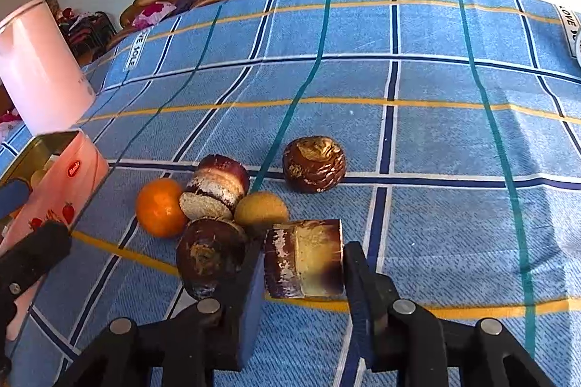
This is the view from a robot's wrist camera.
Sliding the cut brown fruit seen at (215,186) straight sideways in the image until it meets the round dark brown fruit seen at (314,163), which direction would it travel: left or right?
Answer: Right.
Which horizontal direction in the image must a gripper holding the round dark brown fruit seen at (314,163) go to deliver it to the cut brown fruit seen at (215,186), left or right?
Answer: Left.
